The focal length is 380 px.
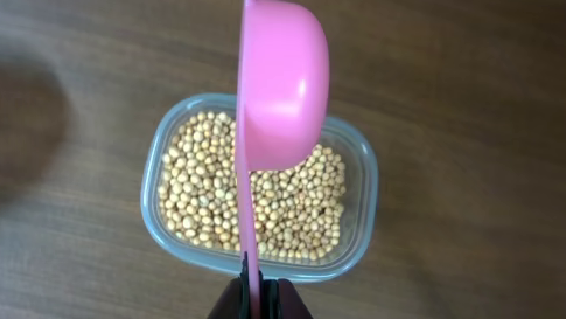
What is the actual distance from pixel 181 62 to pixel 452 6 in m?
0.29

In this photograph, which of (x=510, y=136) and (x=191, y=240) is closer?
(x=191, y=240)

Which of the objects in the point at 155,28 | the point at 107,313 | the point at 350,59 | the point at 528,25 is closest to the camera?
the point at 107,313

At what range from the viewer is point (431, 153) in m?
0.37

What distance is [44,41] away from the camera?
1.044 feet

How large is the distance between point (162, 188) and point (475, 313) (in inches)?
11.75

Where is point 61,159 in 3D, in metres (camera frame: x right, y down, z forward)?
(-0.185, 0.000, 0.304)

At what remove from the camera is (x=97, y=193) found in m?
0.31

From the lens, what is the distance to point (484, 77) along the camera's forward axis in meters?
0.40

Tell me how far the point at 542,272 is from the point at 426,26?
263 mm

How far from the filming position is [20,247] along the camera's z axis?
287 mm

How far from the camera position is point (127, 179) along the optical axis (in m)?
0.31

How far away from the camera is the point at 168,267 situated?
0.31 metres

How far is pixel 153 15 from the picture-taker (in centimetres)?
34.1

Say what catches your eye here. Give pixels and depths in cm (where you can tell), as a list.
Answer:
- clear rectangular plastic container (154,199)
- small tan beans (294,212): 29.8 cm
- pink plastic scoop (283,78): 10.9 cm

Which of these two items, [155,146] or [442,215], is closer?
[155,146]

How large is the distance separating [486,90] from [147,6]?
342 mm

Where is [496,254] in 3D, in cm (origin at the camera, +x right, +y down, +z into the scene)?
(19.9, 8.8, 36.4)
